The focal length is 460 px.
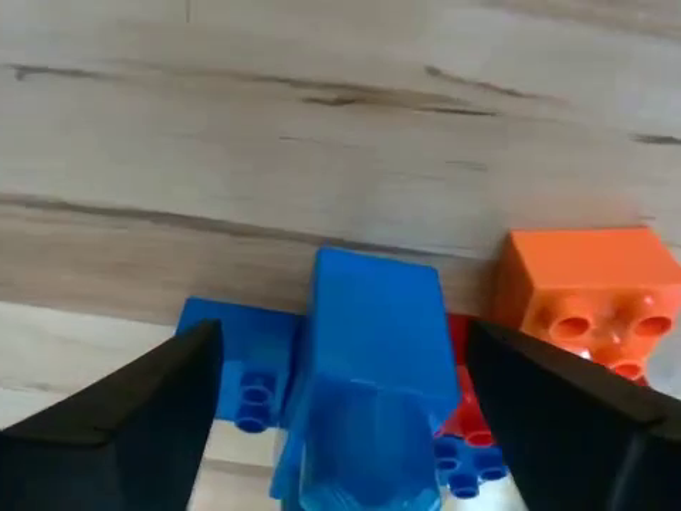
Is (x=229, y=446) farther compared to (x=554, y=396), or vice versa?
(x=229, y=446)

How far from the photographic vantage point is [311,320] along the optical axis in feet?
0.339

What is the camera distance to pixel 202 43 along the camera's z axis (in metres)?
0.087

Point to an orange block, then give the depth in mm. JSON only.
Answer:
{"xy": [593, 301], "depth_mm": 105}

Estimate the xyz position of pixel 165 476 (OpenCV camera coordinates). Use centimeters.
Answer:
(-2.8, 3.6, 7.2)

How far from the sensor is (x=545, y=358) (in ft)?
0.275

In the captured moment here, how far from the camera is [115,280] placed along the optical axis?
129 millimetres

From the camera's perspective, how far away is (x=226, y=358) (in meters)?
0.119

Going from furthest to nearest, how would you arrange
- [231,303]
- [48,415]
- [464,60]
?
1. [231,303]
2. [464,60]
3. [48,415]

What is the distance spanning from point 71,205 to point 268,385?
0.224 feet

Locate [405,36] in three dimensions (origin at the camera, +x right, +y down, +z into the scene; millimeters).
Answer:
(12, -41, 87)

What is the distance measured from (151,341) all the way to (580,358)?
122mm

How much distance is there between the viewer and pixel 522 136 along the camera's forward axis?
0.332 feet

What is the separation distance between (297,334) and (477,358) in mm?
49

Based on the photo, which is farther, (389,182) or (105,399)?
(389,182)

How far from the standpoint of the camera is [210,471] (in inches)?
8.34

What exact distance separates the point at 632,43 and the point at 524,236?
0.145ft

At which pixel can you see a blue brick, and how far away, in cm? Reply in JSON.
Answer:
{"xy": [372, 354], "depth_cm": 9.5}

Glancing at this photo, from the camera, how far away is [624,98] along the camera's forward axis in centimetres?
9.6
